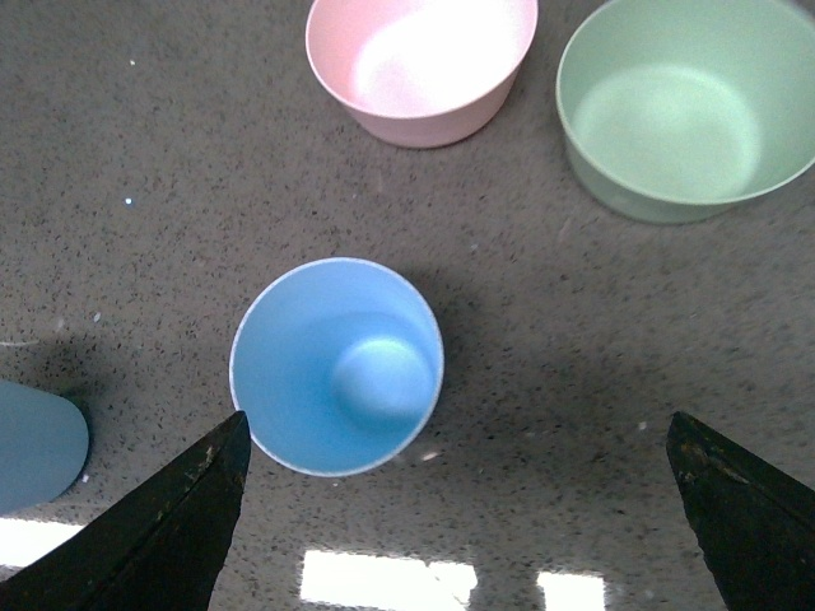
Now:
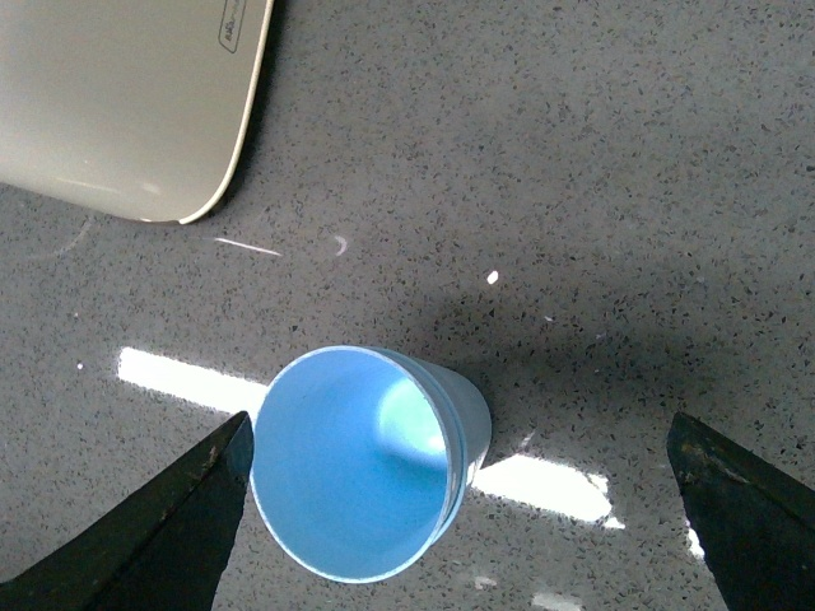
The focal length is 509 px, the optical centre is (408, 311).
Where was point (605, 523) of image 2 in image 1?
hidden
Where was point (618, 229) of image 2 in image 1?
[186, 267]
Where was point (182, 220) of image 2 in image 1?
out of view
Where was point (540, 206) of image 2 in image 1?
[131, 255]
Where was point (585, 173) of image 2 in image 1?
[165, 227]
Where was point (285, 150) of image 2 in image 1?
out of view
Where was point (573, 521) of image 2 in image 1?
hidden
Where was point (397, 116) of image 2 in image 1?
[25, 192]
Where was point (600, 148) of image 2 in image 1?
[176, 208]
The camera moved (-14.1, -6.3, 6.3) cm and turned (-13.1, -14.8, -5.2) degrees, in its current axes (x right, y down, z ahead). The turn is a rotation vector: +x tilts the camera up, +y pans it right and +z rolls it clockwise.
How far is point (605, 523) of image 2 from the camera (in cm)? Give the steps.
In image 1: hidden, so can't triangulate
Estimated depth ~ 22.4 cm
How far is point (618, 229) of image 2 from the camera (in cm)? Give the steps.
In image 1: (186, 267)
Lens distortion: small
With the camera's turn undone = (186, 267) rotated by (13.1, 14.8, 5.2) degrees = (333, 139)
Disparity in x = 333 - 618 = -285 px
Pixels from centre = 333 - 408 = -75 px
Depth = (focal length * move right - pixels from centre * move ahead) / disparity = (509 * (-14.1) - (-75) * 6.3) / (-285) = (-7176.9 - (-472.5)) / (-285) = -6704.4 / (-285) = 23.5 cm
